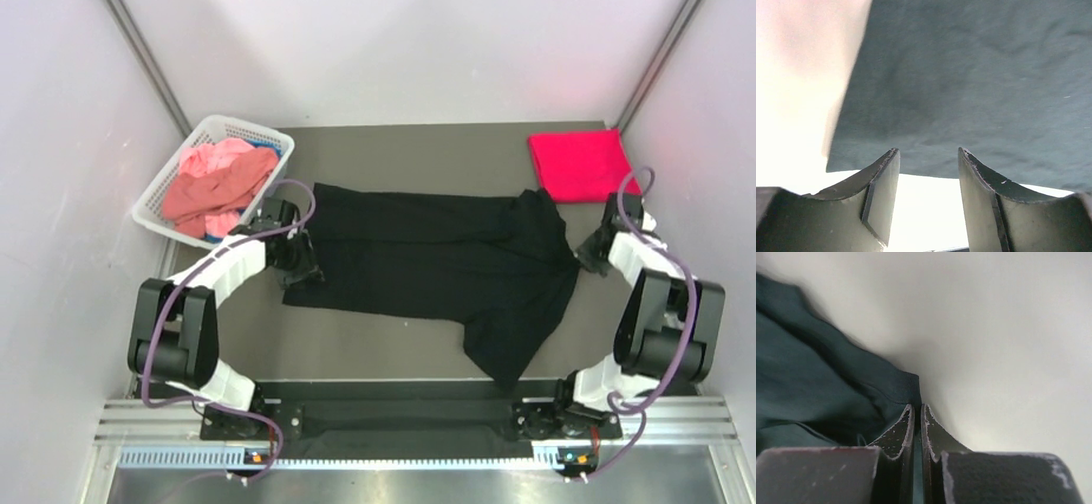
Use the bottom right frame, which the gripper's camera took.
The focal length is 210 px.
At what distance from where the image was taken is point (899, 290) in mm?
145

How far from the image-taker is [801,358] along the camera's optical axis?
0.146 m

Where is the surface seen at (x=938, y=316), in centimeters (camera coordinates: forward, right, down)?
(14.7, 1.0, -4.5)

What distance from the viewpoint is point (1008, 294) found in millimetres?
134

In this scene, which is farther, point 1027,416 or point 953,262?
point 1027,416

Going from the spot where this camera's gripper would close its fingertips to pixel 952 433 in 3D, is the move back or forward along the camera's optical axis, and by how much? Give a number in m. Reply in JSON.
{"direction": "forward", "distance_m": 0.032}

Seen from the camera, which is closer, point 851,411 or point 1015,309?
point 1015,309

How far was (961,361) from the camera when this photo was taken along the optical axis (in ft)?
0.510

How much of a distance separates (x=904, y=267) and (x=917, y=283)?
0.013 meters

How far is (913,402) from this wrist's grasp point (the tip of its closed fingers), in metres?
0.007

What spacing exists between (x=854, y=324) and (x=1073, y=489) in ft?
0.528

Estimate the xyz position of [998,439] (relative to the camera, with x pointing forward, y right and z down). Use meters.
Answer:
(0.175, 0.064, 0.051)

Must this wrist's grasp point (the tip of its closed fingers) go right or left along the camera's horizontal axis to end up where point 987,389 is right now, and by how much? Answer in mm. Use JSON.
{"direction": "right", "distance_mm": 53}

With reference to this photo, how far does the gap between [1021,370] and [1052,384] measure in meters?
0.025

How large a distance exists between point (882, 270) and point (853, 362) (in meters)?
0.068

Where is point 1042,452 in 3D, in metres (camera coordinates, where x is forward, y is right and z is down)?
(0.172, 0.100, 0.061)

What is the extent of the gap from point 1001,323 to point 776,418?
0.184 metres

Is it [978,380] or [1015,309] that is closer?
[1015,309]

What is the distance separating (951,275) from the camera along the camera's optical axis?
136mm

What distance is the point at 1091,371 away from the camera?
14.3cm

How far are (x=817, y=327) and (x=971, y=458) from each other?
147 mm

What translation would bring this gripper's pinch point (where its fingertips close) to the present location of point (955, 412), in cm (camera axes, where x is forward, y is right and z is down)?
(2.4, 3.0, 0.8)

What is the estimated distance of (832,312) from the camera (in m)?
0.159

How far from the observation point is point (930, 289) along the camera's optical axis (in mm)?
141

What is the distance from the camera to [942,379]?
0.164 meters
